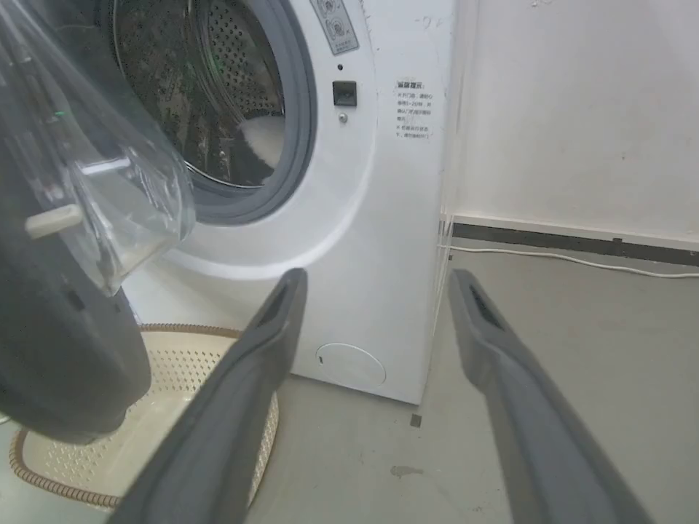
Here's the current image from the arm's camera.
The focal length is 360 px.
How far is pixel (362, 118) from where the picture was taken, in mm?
approximately 333 millimeters
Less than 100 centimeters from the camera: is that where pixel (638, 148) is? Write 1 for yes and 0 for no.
1
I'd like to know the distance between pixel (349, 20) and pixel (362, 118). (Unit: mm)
approximately 79 millimeters
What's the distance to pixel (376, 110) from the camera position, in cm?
approximately 32.3 centimeters
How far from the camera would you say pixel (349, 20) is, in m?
approximately 0.290 meters
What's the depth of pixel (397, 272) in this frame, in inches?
approximately 16.0 inches
